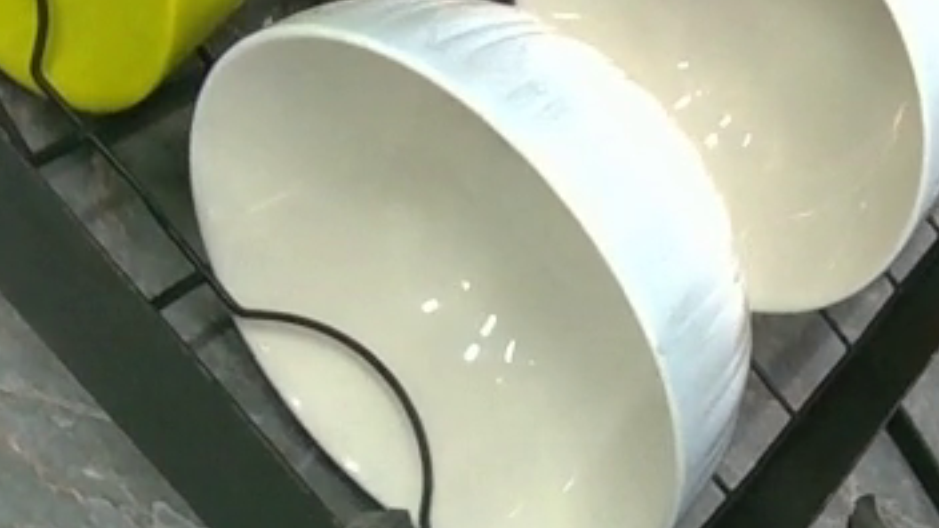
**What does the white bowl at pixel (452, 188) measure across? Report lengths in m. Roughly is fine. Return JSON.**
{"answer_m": 0.10}

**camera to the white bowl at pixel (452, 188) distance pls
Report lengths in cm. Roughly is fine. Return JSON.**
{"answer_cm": 23}

